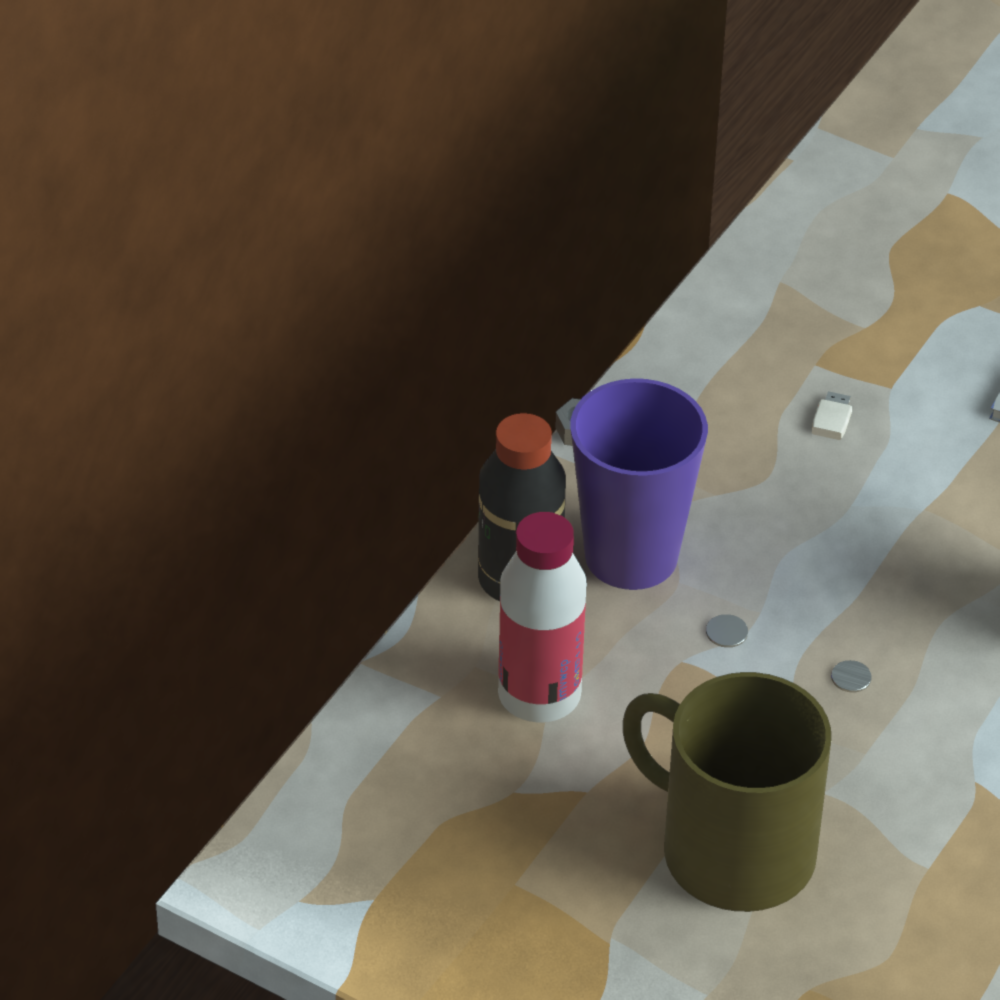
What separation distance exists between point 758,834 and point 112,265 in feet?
2.02

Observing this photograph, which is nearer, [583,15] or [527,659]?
[527,659]

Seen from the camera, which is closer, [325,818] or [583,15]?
[325,818]

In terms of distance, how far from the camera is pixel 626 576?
6.755 ft

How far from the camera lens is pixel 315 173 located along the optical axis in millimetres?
2448

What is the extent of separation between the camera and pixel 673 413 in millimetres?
2042

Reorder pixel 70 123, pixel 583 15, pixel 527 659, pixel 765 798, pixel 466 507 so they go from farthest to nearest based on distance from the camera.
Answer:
pixel 466 507
pixel 583 15
pixel 70 123
pixel 527 659
pixel 765 798

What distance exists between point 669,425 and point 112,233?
15.60 inches

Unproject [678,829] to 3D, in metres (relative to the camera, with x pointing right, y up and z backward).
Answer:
(0.092, -0.170, -1.896)

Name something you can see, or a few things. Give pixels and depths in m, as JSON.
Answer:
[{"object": "plug", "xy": [832, 416], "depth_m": 2.158}, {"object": "cup", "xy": [636, 477], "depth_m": 1.988}]

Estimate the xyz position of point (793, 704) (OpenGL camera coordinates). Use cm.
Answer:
(15.2, -10.6, -189.9)

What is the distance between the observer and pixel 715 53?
3.02 m

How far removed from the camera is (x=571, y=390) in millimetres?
3034

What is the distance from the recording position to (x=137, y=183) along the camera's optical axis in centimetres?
223.5

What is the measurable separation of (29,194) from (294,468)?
519 mm

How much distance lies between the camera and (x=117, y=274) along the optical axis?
225.8 cm

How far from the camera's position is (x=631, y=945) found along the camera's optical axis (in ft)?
6.22
